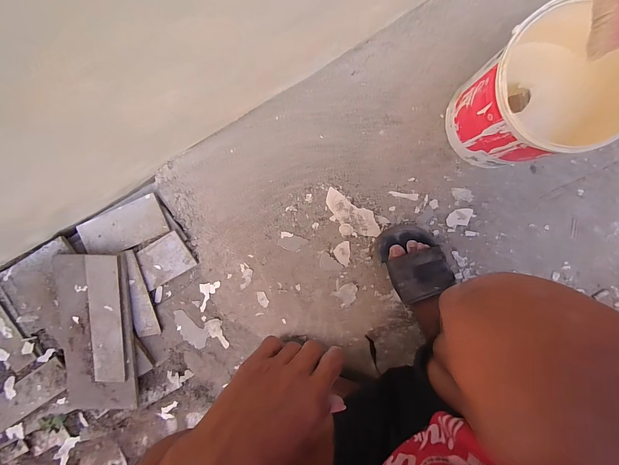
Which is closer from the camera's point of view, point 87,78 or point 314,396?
point 314,396

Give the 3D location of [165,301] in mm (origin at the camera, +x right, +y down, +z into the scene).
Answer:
(-327, 157, 642)

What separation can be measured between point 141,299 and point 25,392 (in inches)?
14.89

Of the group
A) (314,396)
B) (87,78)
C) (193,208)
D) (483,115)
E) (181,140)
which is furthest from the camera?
(193,208)

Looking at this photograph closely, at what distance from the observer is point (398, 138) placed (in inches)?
21.63

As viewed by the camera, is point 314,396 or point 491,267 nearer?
point 314,396

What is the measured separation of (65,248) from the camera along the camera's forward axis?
0.608 metres

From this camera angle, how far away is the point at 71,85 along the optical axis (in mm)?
319

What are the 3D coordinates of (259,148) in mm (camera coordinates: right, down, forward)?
(-100, -168, 566)

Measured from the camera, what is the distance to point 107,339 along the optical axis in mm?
626

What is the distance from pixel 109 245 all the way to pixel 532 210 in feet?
2.838

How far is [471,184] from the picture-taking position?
1.776ft

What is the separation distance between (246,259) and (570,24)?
25.10 inches

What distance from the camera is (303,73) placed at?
1.756 feet

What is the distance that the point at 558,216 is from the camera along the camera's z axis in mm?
535

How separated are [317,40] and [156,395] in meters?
0.833

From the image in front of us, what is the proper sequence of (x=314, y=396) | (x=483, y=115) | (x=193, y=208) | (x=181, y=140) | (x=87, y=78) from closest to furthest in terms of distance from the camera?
(x=314, y=396)
(x=87, y=78)
(x=483, y=115)
(x=181, y=140)
(x=193, y=208)

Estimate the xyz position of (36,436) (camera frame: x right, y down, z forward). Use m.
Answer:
(-0.672, 0.503, 0.695)

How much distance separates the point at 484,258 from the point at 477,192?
0.130 meters

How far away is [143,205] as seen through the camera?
59.5 centimetres

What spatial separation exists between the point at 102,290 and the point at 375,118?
0.665 metres

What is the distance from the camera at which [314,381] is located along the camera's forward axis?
22.4cm

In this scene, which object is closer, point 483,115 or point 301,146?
point 483,115
